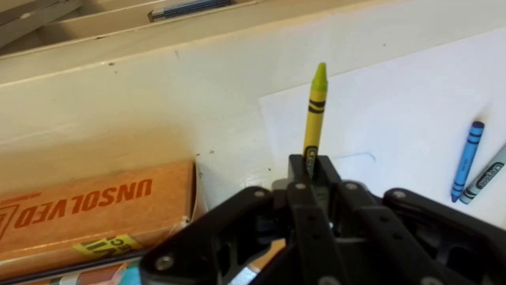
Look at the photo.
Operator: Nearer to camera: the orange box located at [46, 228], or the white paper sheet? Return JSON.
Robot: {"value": "orange box"}
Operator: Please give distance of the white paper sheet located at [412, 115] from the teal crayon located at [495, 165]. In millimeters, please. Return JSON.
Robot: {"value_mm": 104}
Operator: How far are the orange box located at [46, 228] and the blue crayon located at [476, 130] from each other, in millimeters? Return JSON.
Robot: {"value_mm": 288}
